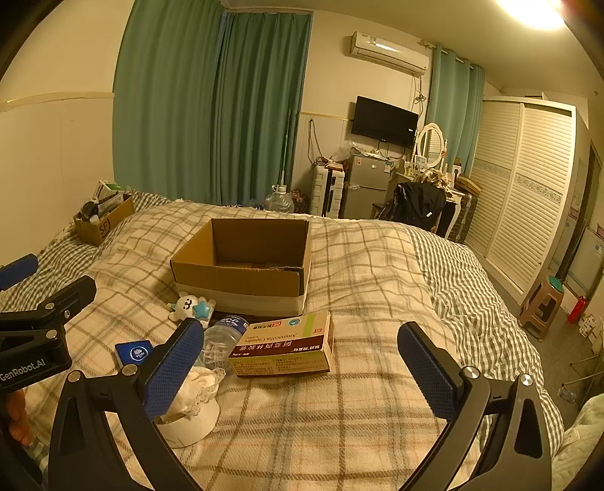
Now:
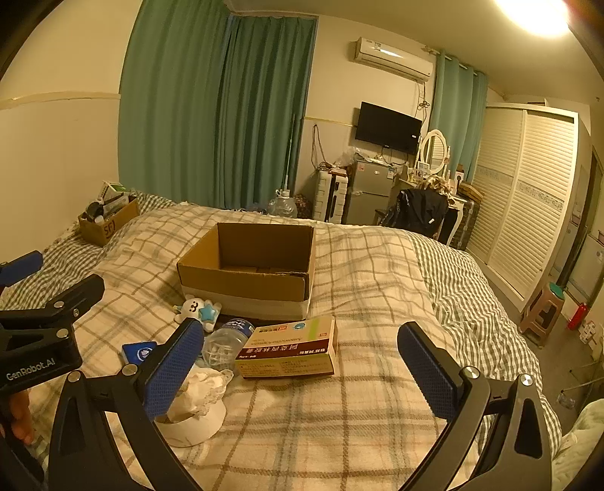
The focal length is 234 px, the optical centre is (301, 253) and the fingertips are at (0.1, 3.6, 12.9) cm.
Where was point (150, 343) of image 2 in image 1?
[143, 342]
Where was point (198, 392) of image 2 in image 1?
[189, 391]
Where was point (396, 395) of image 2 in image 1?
[395, 393]
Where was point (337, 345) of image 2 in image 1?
[333, 341]
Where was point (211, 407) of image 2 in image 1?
[203, 407]
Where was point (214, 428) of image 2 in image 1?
[207, 428]
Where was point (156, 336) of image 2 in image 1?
[150, 334]
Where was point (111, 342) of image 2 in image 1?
[104, 342]
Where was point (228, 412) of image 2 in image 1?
[221, 412]
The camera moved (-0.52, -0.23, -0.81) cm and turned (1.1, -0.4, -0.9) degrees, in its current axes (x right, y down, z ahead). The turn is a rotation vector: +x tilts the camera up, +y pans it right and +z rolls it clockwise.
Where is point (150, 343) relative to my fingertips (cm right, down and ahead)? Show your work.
Same point in image 1: (143, 342)
Lens distortion: too large to triangulate
Depth ≈ 23.4 cm
Right of the camera ≈ -19.3 cm
Down from the camera ≈ 11.5 cm
From the fingertips = (right, down, depth) - fingertips = (-19.3, 11.5, 23.4) - (0.1, 3.6, 12.9) = (-19.4, 7.9, 10.5) cm
Is that point where the fingertips would close? no
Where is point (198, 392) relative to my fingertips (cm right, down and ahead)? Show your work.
Same point in image 1: (189, 391)
Lens distortion: too large to triangulate
Depth ≈ 15.1 cm
Right of the camera ≈ -8.3 cm
Down from the camera ≈ 11.3 cm
From the fingertips = (right, down, depth) - fingertips = (-8.3, 11.3, 15.1) - (0.1, 3.6, 12.9) = (-8.4, 7.7, 2.2) cm
Is that point where the fingertips would close? no
